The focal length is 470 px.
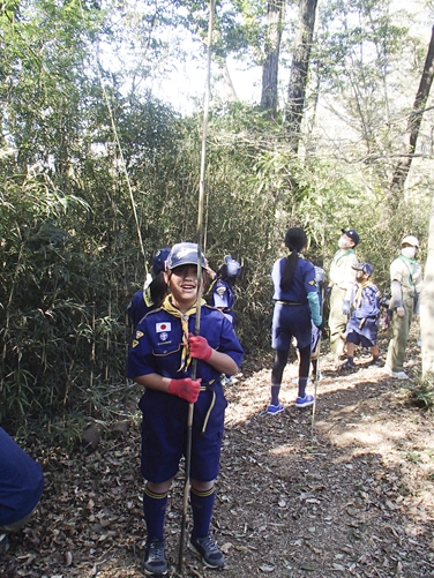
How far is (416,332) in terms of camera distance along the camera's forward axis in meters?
8.32

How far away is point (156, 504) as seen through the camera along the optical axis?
2.25m

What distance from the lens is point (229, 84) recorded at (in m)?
13.1

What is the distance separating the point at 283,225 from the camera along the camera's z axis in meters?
7.14

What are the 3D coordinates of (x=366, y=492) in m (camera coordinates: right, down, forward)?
(1.00, 1.36, 3.16)

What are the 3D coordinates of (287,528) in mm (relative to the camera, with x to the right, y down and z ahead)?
(417, 1414, 2765)

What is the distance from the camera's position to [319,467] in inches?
137

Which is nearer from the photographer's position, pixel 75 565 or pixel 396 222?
pixel 75 565

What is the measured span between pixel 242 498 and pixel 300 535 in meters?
0.47

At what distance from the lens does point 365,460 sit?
357 centimetres

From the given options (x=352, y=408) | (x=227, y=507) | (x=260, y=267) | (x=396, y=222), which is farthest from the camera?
(x=396, y=222)

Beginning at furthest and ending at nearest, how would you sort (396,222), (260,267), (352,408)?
(396,222), (260,267), (352,408)

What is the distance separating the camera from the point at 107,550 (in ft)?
8.04

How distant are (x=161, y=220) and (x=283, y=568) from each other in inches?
142

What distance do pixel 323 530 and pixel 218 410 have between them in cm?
118

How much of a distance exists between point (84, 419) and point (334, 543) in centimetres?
200

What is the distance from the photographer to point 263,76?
9022 mm

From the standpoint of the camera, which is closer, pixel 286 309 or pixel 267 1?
pixel 286 309

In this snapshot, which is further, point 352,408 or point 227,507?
point 352,408

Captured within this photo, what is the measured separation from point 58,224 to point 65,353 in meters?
0.99

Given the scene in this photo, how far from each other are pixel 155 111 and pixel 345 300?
324 cm

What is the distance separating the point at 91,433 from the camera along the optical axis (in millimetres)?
3468

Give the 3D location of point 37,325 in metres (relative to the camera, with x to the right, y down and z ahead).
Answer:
(-1.26, 0.26, 3.25)
